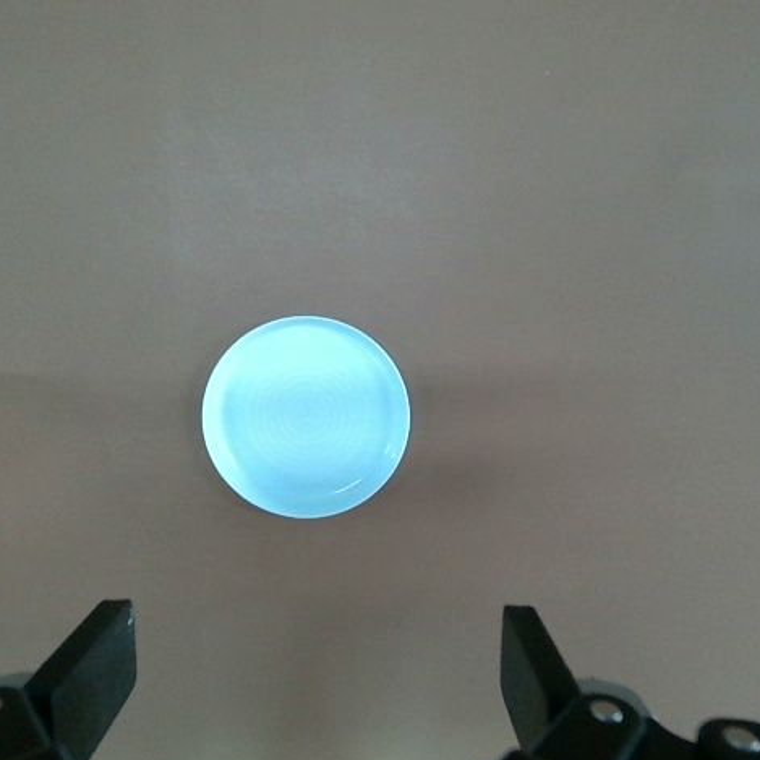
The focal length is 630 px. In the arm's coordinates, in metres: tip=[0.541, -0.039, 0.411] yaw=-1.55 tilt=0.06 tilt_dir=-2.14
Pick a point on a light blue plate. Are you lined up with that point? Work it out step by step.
Light blue plate: pixel (305, 401)
Spot straight below the gripper: (326, 390)
Offset right in the picture ~ -0.019 m
Offset up in the picture ~ -0.010 m
Picture right, in the arm's axes = (cos(yaw), sin(yaw)) = (cos(-1.55), sin(-1.55)) = (0.021, -1.000)
Picture up, in the arm's axes = (-sin(yaw), cos(yaw)) = (1.000, 0.021)
Move = offset right * picture right + offset up * picture up = -0.019 * (0.021, -1.000) + (-0.010) * (1.000, 0.021) = (-0.010, 0.019) m
New position = tip + move = (0.541, -0.039) + (-0.010, 0.019) = (0.531, -0.020) m
Distance to move = sqrt((-0.010)**2 + 0.019**2) = 0.021 m
Lined up (within 0.02 m)? 0.021 >= 0.02, so no
